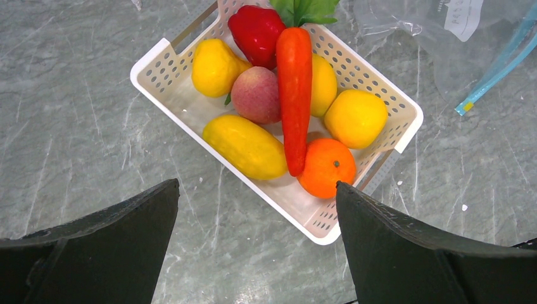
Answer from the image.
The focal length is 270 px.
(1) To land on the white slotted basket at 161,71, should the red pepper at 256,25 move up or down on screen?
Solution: Down.
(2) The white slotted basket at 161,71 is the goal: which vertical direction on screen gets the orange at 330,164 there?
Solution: Up.
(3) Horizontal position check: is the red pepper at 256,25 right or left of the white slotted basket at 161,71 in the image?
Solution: Right.
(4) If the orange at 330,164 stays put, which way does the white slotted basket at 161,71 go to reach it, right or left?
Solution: Right.
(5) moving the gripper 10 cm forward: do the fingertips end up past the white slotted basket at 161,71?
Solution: No.
